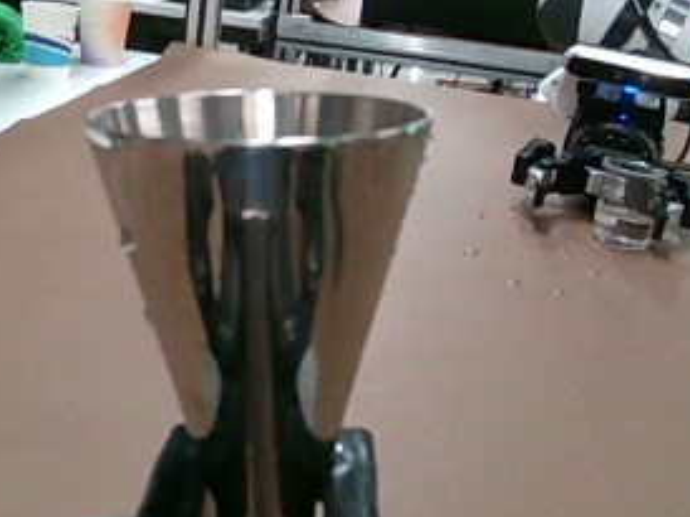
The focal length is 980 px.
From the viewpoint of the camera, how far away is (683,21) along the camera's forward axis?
0.85m

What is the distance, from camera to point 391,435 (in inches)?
17.52

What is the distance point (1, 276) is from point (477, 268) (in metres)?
0.31

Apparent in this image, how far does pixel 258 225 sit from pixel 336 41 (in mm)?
1808

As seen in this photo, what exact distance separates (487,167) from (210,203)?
0.84 metres

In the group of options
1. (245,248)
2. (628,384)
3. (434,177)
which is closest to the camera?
(245,248)

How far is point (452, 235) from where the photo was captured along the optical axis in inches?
28.62

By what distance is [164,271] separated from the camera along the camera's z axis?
116mm

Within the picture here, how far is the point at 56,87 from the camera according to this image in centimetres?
107.2

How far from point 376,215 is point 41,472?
0.30 metres

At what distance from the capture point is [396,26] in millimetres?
1929

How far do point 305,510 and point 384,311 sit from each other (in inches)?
17.38

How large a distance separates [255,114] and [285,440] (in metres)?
0.05

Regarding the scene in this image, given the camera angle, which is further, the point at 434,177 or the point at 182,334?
the point at 434,177

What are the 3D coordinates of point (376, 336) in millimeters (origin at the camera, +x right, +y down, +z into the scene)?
(17, 41, 543)

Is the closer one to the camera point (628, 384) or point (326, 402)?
point (326, 402)

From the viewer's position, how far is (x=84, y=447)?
0.40 metres

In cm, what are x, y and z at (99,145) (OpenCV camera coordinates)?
(-2.9, -1.3, 11.4)

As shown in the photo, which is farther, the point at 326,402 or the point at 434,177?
the point at 434,177

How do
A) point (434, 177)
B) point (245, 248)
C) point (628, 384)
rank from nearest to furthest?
point (245, 248)
point (628, 384)
point (434, 177)

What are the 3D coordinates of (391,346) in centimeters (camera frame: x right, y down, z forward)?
(2.5, 4.6, 53.1)

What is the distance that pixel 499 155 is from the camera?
3.288 ft

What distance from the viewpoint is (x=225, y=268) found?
0.11 meters
